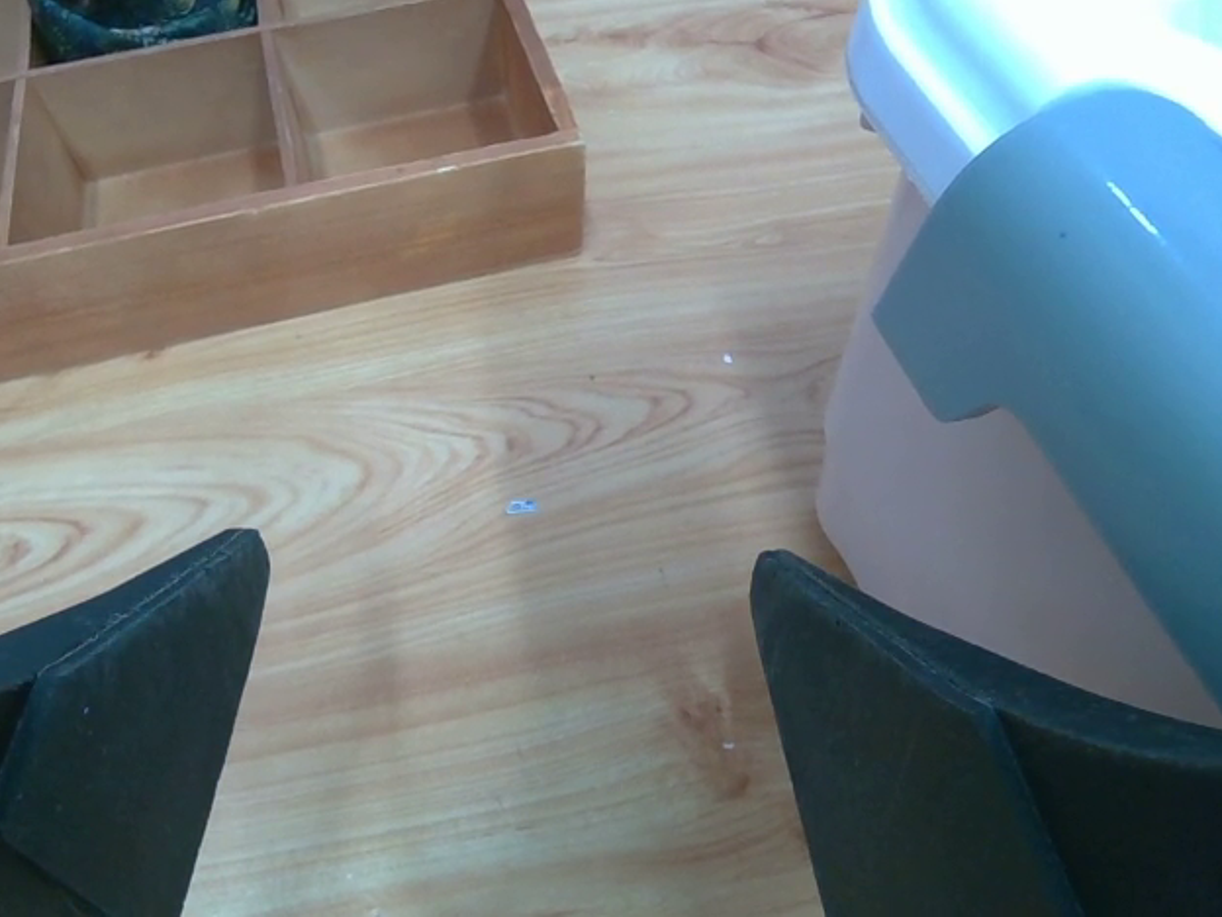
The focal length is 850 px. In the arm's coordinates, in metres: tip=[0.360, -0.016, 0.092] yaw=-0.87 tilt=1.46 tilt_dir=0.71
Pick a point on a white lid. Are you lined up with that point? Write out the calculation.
White lid: at (972, 46)
Where the gripper would land, going straight down: (533, 702)
Gap right in the picture ~ 0.065 m
Gap up in the picture ~ 0.037 m
Picture right, in the arm's axes = (cos(yaw), sin(yaw)) = (cos(-0.87), sin(-0.87)) = (0.645, -0.764)
Picture up, in the arm's axes = (-sin(yaw), cos(yaw)) = (0.764, 0.645)
Move = gap right * picture right + gap up * picture up = 0.065 * (0.645, -0.764) + 0.037 * (0.764, 0.645) = (0.070, -0.026) m
Goal = tip + move = (0.360, -0.016) + (0.070, -0.026) = (0.430, -0.042) m
Distance to move = sqrt(0.070**2 + (-0.026)**2) = 0.075 m
Lined up (within 0.02 m)? 0.075 >= 0.02, so no
